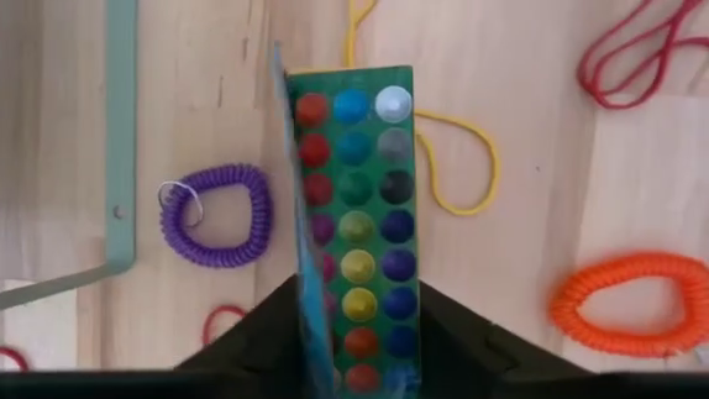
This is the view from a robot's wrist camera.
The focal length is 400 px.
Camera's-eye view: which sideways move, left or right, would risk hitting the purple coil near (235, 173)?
left

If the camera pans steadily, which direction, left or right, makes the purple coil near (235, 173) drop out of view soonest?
right

